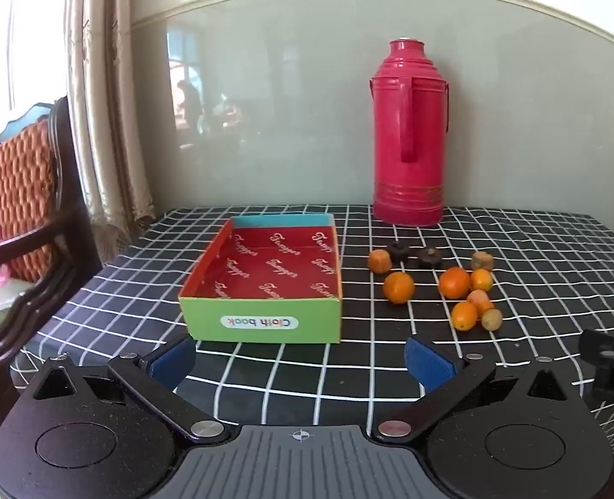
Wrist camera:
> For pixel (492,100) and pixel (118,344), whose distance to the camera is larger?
pixel (492,100)
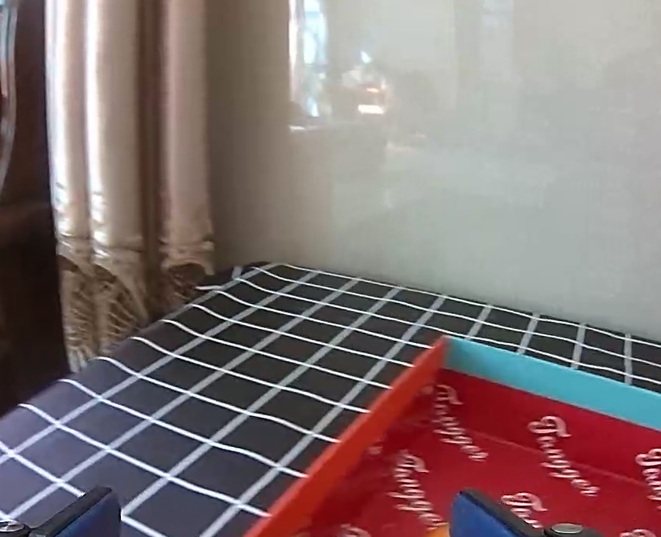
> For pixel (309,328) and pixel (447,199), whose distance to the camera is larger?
pixel (447,199)
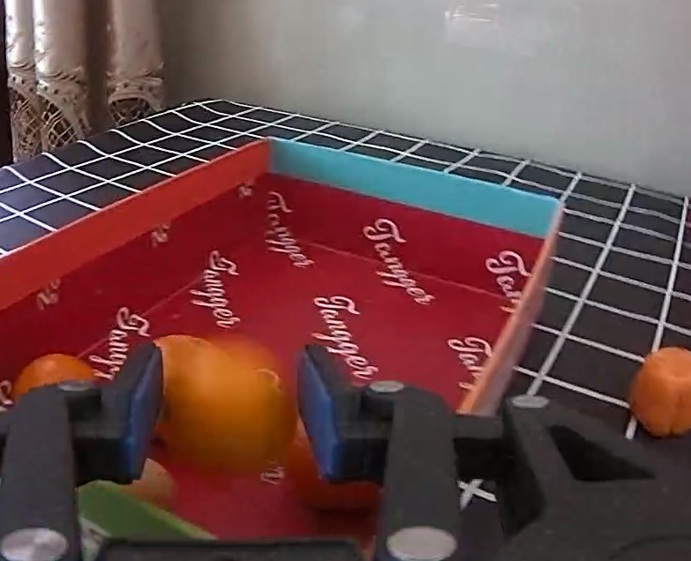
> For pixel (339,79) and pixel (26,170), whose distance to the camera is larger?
pixel (339,79)
